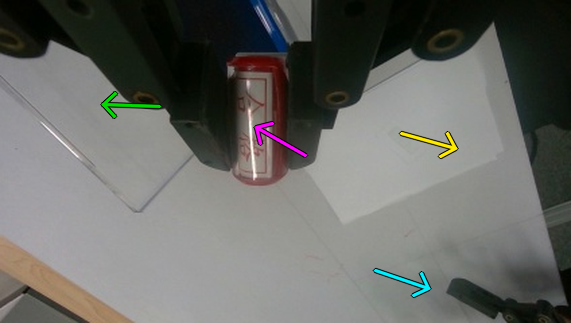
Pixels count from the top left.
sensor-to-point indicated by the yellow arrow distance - 24.1cm
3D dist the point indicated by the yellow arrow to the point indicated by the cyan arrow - 18.8cm
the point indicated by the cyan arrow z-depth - 33.8cm
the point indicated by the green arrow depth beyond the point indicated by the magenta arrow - 14.1cm
